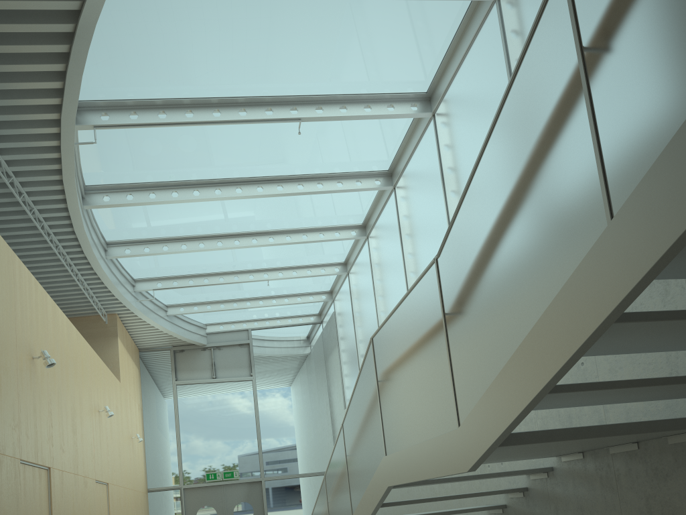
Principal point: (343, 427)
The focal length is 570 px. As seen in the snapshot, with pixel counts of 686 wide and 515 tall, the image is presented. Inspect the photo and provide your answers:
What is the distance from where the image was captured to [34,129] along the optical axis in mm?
5685

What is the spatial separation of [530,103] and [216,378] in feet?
42.6

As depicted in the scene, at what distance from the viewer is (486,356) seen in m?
2.79

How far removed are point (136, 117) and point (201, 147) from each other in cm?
96

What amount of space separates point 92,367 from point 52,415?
245cm

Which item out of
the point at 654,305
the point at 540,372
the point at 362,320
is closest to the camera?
the point at 540,372

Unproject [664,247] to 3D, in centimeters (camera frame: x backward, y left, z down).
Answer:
(-162, -92, -51)

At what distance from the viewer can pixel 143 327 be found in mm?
12649

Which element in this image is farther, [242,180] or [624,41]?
[242,180]

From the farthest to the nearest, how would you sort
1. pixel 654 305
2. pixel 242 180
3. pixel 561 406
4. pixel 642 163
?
pixel 242 180 > pixel 654 305 > pixel 561 406 > pixel 642 163

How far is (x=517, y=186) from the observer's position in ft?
7.82

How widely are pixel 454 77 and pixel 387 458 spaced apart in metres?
4.67

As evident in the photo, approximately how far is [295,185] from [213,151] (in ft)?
4.60

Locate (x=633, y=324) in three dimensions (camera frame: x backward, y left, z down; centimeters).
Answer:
(-208, -106, -38)

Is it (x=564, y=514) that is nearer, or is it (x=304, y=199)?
(x=564, y=514)

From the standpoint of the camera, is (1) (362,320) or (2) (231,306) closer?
(1) (362,320)

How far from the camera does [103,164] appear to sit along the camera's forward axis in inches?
286

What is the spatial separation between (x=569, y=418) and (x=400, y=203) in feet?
16.7

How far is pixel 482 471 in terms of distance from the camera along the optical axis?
6437mm

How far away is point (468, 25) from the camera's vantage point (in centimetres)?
594

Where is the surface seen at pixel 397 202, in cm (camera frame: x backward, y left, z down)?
(-862, -83, -341)

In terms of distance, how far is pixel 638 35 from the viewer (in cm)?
168

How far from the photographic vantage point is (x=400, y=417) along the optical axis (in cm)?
417
